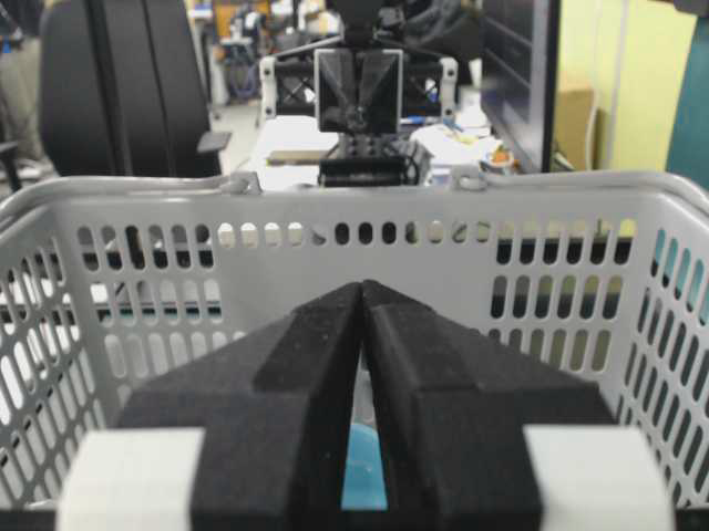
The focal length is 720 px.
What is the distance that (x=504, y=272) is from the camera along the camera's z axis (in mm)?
463

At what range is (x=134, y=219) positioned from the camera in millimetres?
449

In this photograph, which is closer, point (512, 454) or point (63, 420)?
point (512, 454)

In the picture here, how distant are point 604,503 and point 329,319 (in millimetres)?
61

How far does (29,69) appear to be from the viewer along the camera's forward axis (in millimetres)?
3158

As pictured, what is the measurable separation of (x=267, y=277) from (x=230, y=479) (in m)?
0.393

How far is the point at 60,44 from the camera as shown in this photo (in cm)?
146.8

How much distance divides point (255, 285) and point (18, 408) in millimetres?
157

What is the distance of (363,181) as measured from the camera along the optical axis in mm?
713

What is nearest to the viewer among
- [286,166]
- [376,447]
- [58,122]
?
[376,447]

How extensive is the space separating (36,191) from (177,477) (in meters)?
0.405

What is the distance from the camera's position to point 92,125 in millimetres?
1523

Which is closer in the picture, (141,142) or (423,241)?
(423,241)

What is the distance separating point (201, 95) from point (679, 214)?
124.0cm

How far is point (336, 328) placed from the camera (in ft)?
0.380

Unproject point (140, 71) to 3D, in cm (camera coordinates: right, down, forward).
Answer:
(-43.2, -42.2, 148.2)

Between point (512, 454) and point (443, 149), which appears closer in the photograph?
point (512, 454)

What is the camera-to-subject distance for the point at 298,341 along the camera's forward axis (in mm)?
107

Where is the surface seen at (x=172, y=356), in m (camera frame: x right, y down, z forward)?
(-0.120, 0.055, 0.486)

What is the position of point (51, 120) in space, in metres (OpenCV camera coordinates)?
(-0.629, -0.329, 1.514)

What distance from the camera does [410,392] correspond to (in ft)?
0.294

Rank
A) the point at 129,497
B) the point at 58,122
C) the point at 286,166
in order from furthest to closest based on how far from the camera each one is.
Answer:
the point at 58,122 > the point at 286,166 > the point at 129,497

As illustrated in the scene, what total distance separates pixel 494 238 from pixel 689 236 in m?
0.112
